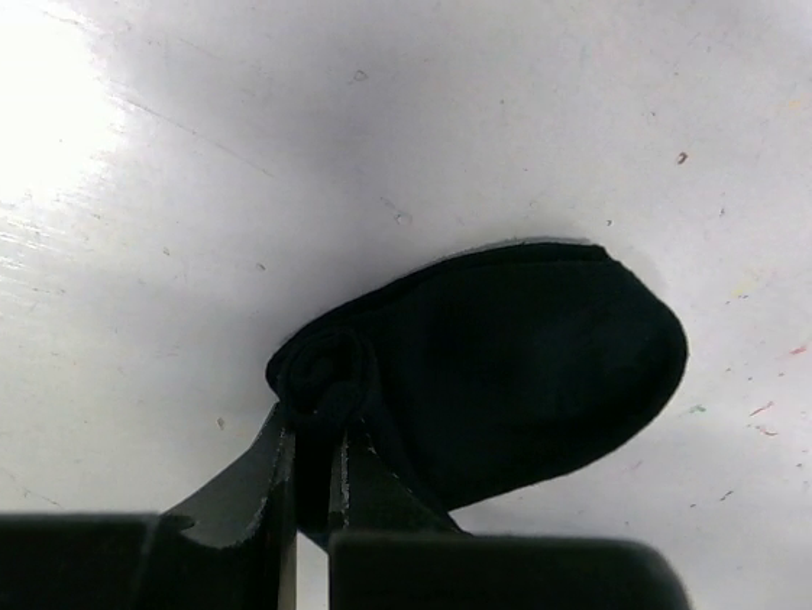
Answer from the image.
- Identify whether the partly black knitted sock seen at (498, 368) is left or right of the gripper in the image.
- Going by the photo, right.
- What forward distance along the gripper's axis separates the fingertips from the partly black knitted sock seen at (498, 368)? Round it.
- Around 2 centimetres to go.
